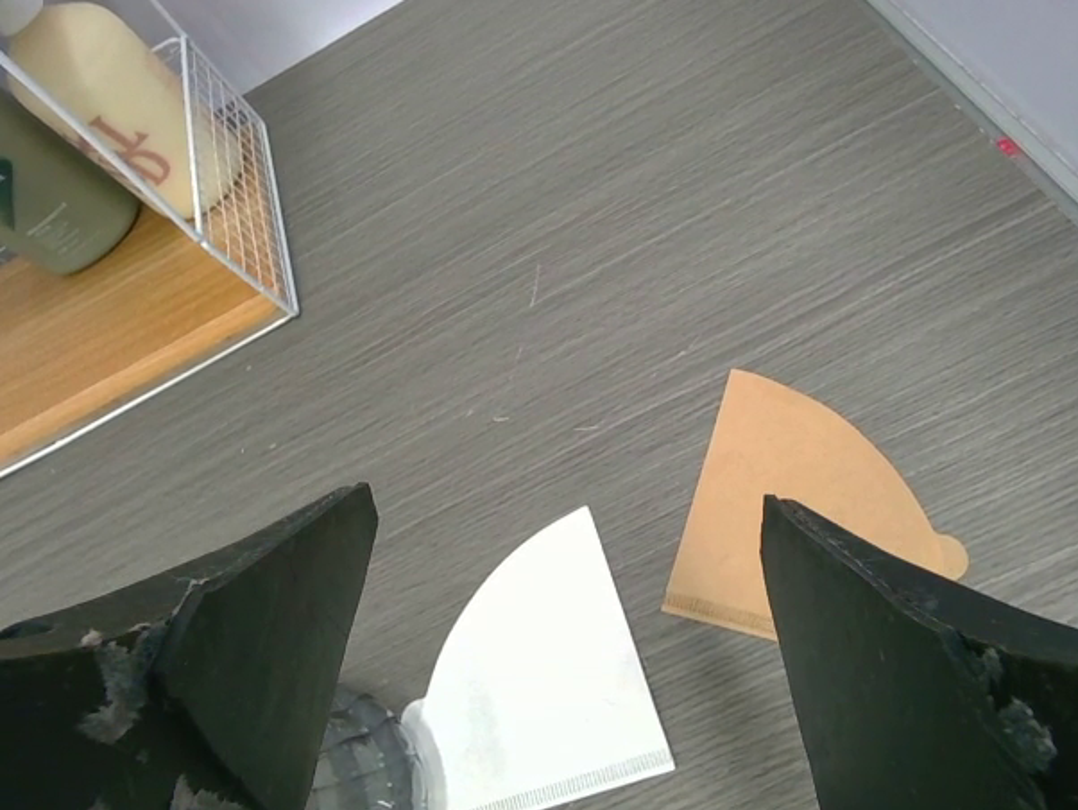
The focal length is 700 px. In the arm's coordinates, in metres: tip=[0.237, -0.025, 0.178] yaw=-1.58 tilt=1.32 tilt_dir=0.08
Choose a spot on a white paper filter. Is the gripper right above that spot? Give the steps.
White paper filter: pixel (534, 717)
Spot straight below the gripper: (702, 632)
Gap right in the picture ≈ -0.074 m
Gap up in the picture ≈ -0.034 m
Picture right, in the arm's axes = (cos(yaw), sin(yaw)) = (cos(-1.58), sin(-1.58)) = (-0.009, -1.000)
Picture up, in the arm's axes = (-sin(yaw), cos(yaw)) = (1.000, -0.009)
Move = gap right * picture right + gap up * picture up = -0.074 * (-0.009, -1.000) + (-0.034) * (1.000, -0.009) = (-0.033, 0.074) m
New position = tip + move = (0.237, -0.025) + (-0.033, 0.074) = (0.204, 0.049) m
Length of the move = sqrt((-0.033)^2 + 0.074^2) = 0.081 m
Lined up (within 0.02 m)? 0.081 >= 0.02, so no
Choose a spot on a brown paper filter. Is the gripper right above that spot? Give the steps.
Brown paper filter: pixel (778, 443)
Spot straight below the gripper: (702, 632)
Gap right in the picture ≈ 0.040 m
Gap up in the picture ≈ 0.080 m
Picture right, in the arm's axes = (cos(yaw), sin(yaw)) = (cos(-1.58), sin(-1.58)) = (-0.009, -1.000)
Picture up, in the arm's axes = (-sin(yaw), cos(yaw)) = (1.000, -0.009)
Move = gap right * picture right + gap up * picture up = 0.040 * (-0.009, -1.000) + 0.080 * (1.000, -0.009) = (0.080, -0.041) m
New position = tip + move = (0.237, -0.025) + (0.080, -0.041) = (0.317, -0.066) m
Length of the move = sqrt(0.080^2 + (-0.041)^2) = 0.090 m
Lined up (within 0.02 m)? 0.090 >= 0.02, so no
